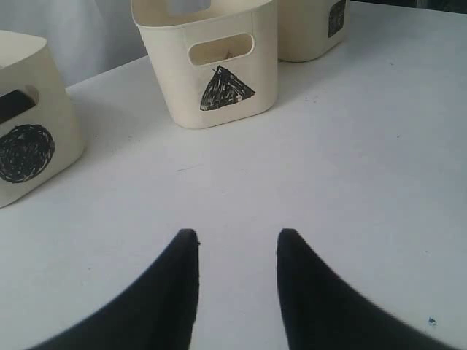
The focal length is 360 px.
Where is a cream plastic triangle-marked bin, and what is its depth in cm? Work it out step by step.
Pixel: (208, 91)
Edges: (152, 64), (276, 64)
Span in the image = 276 - 152 = 124 px
Physical span ≈ 15.9 cm
Distance = focal length * physical span / span in the image = 360 * 15.9 / 124 = 46.2 cm
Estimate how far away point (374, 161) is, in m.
0.38
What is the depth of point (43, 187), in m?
0.44
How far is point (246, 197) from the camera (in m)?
0.37
